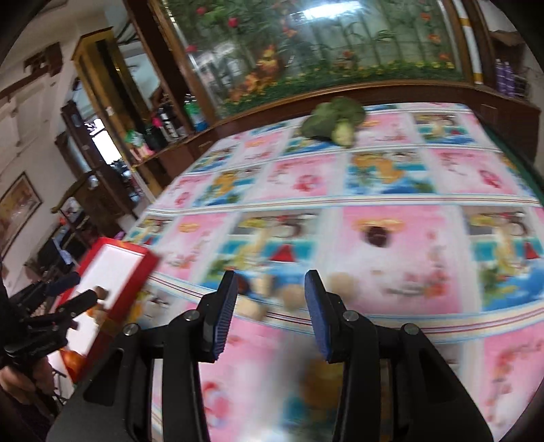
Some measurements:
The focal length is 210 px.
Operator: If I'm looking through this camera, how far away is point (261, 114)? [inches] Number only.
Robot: 47.8
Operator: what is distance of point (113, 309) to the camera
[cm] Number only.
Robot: 21.0
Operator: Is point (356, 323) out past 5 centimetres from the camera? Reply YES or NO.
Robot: YES
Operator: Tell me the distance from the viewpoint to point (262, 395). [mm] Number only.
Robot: 117
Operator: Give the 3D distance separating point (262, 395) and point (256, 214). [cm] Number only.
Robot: 22.3
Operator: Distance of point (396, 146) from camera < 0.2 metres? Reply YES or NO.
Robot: NO
